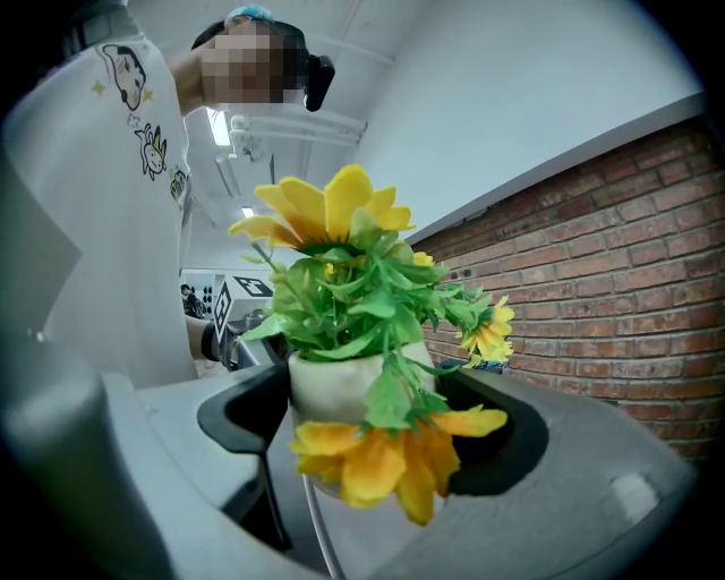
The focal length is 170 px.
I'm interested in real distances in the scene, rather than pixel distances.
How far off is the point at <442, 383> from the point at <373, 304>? Somewhere around 6.6 cm.
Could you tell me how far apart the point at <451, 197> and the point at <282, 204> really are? Around 70.3 cm.
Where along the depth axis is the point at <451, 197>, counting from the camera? 58.4 cm or so.
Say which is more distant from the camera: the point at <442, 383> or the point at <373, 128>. My answer is the point at <373, 128>.
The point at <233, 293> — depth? 16.1 cm from the camera.
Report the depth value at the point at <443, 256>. 79.6 cm from the camera.
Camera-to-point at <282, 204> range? It's 7.7 cm away.
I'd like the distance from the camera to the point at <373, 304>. The depth is 8.1 cm.
